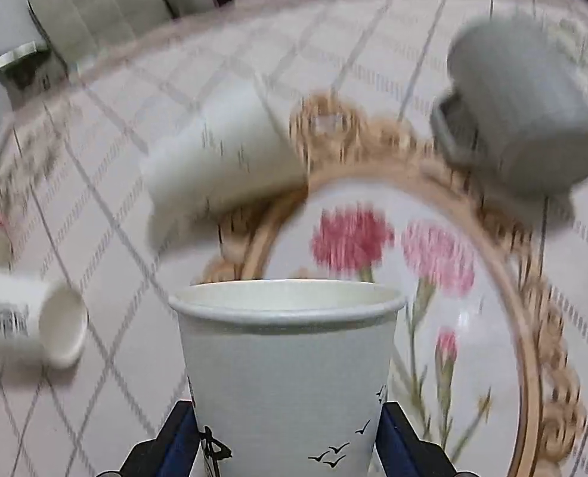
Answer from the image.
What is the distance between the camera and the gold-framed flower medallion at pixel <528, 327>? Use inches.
6 in

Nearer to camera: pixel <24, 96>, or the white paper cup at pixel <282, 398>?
the white paper cup at pixel <282, 398>

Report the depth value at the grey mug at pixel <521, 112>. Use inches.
7 in

